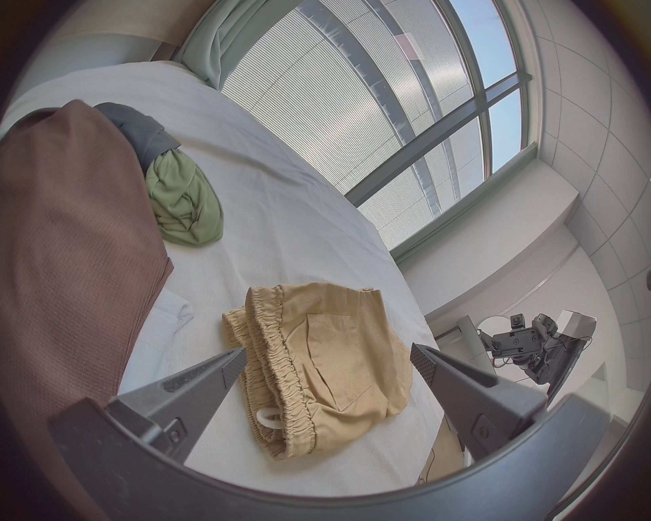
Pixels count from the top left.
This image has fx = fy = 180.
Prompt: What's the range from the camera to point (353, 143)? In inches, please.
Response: I'd estimate 45.2 inches.

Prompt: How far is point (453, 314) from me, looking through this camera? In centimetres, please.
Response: Depth: 210.9 centimetres.

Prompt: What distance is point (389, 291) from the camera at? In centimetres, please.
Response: The camera is 69.0 centimetres from point (389, 291).

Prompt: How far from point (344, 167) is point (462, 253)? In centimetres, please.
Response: Approximately 162.5 centimetres.

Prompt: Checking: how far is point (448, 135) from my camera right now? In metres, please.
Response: That's 1.082 metres.

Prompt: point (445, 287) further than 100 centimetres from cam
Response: Yes.

